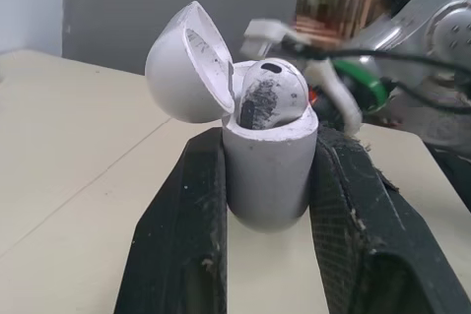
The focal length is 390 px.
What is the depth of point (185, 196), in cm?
6.7
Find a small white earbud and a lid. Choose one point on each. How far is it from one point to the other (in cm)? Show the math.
Small white earbud: at (274, 99), depth ≈ 7.7 cm
Lid: at (188, 62), depth ≈ 7.2 cm
Difference in the image plane ≈ 1.8 cm
Depth difference = 7.7 − 7.2 = 0.5 cm
Distance = √(difference in the image plane² + depth difference²) = √(1.8² + 0.5²) = 1.9 cm
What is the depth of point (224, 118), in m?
0.082
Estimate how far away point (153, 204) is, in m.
0.067
